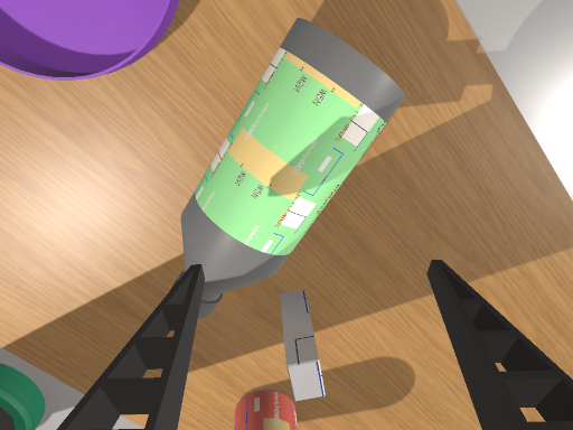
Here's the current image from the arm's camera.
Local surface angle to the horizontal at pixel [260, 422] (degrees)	90
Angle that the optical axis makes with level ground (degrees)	66
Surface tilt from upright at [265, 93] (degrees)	29
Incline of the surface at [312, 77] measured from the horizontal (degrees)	28
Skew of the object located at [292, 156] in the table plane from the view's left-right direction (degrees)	57
